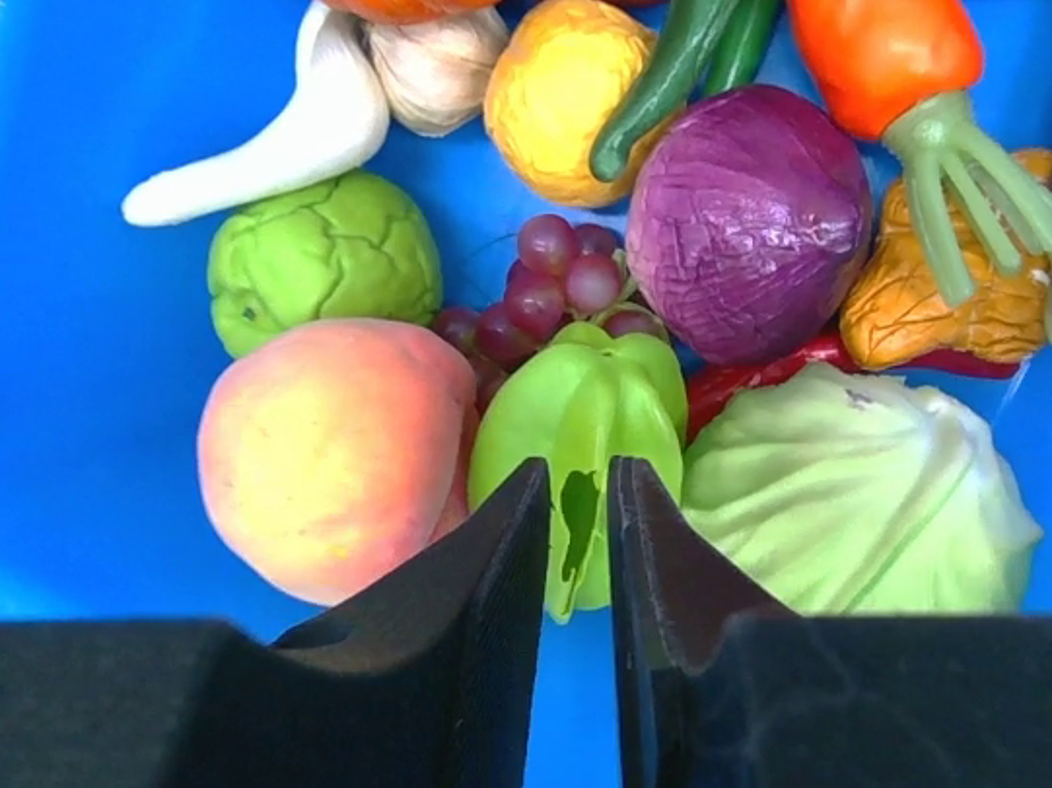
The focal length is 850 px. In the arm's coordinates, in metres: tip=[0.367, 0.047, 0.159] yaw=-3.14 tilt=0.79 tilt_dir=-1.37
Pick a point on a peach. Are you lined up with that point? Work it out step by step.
Peach: pixel (335, 440)
Spot straight below the gripper: (630, 424)
Error right in the image ≈ -0.067 m
Error up in the image ≈ -0.004 m
Image right, in the arm's axes = (cos(yaw), sin(yaw)) = (cos(-3.14), sin(-3.14)) = (-1.000, -0.002)
Image up, in the arm's axes = (-sin(yaw), cos(yaw)) = (0.002, -1.000)
Move = error right × image right + error up × image up = -0.067 × (-1.000, -0.002) + (-0.004) × (0.002, -1.000) = (0.067, 0.004) m
New position = tip + move = (0.367, 0.047) + (0.067, 0.004) = (0.434, 0.051) m
Distance to move = √(0.067² + 0.004²) = 0.067 m
Lined up (within 0.02 m)? 0.067 ≥ 0.02, so no
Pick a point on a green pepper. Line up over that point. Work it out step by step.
Green pepper: pixel (586, 407)
Spot straight below the gripper: (630, 424)
Error right in the image ≈ -0.010 m
Error up in the image ≈ 0.004 m
Image right, in the arm's axes = (cos(yaw), sin(yaw)) = (cos(-3.14), sin(-3.14)) = (-1.000, -0.002)
Image up, in the arm's axes = (-sin(yaw), cos(yaw)) = (0.002, -1.000)
Move = error right × image right + error up × image up = -0.010 × (-1.000, -0.002) + 0.004 × (0.002, -1.000) = (0.010, -0.004) m
New position = tip + move = (0.367, 0.047) + (0.010, -0.004) = (0.377, 0.043) m
Distance to move = √(0.010² + (-0.004)²) = 0.011 m
Already lined up (within 0.02 m)? 0.011 < 0.02, so yes
